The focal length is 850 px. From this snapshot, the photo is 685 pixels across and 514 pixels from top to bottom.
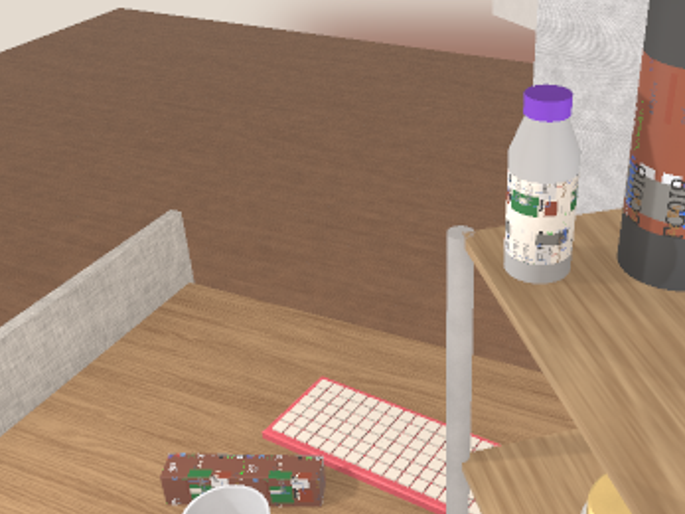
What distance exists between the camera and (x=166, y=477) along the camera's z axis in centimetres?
101.4

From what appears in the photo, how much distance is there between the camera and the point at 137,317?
1.360m

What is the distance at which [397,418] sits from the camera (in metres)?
1.114

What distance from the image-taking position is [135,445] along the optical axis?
3.712 ft

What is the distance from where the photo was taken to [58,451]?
1.134 metres

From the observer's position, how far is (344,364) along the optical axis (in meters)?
1.241

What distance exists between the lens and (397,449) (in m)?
1.061

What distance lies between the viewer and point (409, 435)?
3.557 feet
